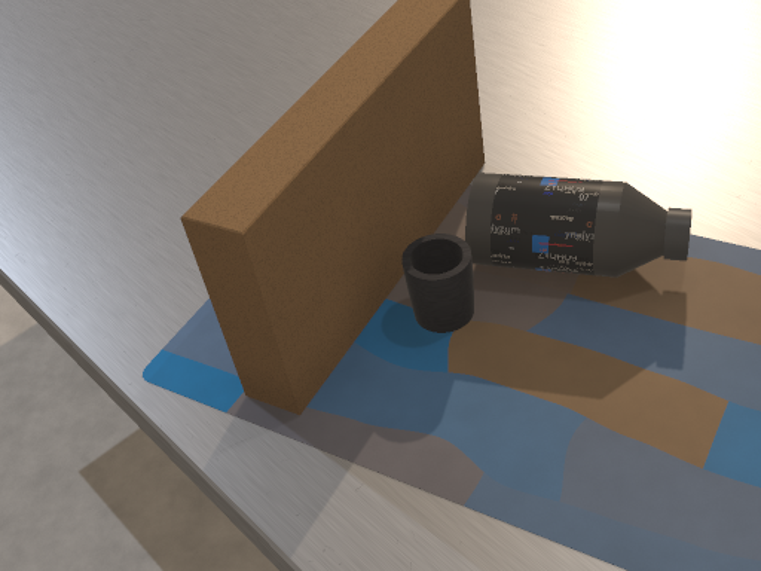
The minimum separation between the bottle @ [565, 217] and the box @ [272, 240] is 3.1 cm.
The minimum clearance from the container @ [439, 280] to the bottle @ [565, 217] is 0.9 cm.
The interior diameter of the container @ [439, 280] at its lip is 3.1 cm.
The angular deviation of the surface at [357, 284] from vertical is 0 degrees.
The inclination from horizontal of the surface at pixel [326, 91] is 0 degrees.
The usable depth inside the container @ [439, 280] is 3.9 cm.
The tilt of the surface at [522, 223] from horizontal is 51 degrees.
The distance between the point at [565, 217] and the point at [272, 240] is 17.8 cm.
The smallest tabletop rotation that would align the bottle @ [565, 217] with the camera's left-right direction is 17 degrees.
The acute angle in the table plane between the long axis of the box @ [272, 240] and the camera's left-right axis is 61 degrees.
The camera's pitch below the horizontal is 42 degrees.
